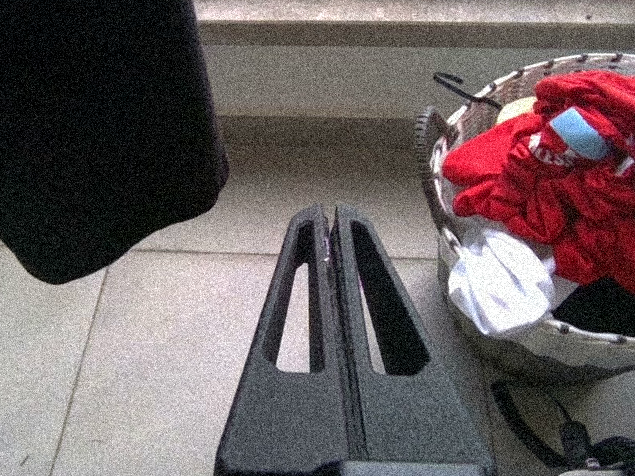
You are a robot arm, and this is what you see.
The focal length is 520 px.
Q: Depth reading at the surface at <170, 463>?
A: ~678 mm
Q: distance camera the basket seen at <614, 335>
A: ~442 mm
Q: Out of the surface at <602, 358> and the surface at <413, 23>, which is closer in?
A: the surface at <602, 358>
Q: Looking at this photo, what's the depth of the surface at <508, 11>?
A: ~754 mm
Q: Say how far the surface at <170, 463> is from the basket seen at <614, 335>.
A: ~551 mm
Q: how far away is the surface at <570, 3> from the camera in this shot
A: ~769 mm
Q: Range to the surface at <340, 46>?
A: ~779 mm
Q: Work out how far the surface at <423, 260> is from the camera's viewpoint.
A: ~859 mm
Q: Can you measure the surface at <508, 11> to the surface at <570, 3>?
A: ~96 mm
